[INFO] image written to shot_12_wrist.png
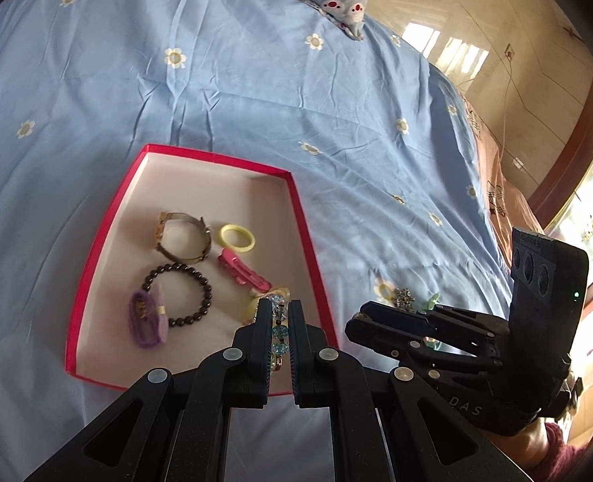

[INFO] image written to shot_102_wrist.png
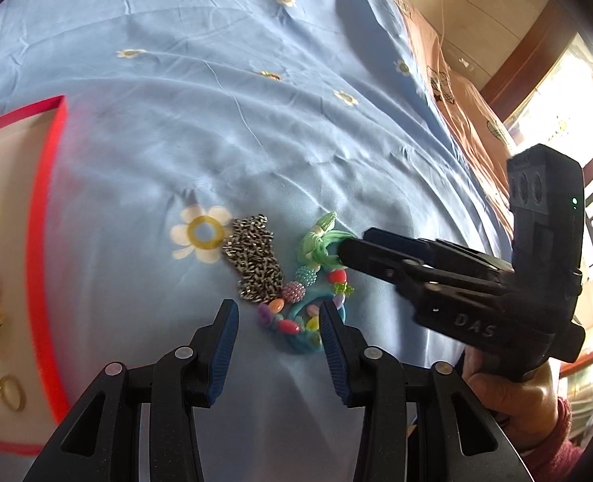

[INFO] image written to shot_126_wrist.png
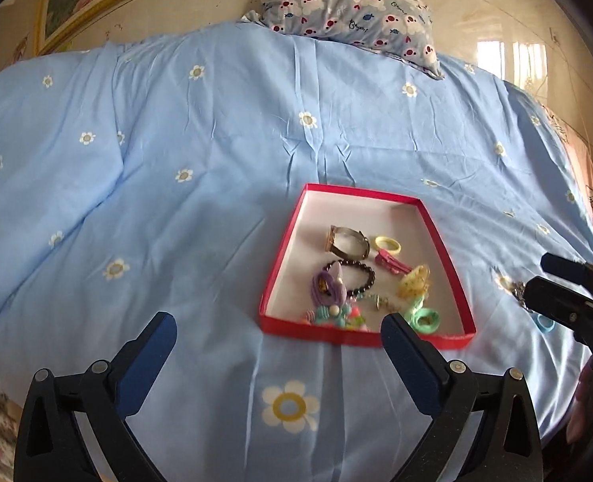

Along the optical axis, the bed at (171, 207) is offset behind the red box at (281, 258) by 16.4 cm.
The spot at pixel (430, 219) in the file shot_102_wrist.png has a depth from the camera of 25.2 cm.
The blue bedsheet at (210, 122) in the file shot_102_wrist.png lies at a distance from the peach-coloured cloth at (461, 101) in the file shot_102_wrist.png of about 112.2 cm.
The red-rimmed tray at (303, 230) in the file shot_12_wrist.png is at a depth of 28.4 cm.
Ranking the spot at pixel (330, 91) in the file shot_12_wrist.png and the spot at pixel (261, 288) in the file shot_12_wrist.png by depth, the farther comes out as the spot at pixel (330, 91) in the file shot_12_wrist.png.
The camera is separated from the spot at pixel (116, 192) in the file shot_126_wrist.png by 51.7 cm.
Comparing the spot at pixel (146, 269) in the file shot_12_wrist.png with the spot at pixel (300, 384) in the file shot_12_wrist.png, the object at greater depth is the spot at pixel (146, 269) in the file shot_12_wrist.png.
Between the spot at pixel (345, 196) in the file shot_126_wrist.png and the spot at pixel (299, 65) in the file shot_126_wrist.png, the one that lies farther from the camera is the spot at pixel (299, 65) in the file shot_126_wrist.png.
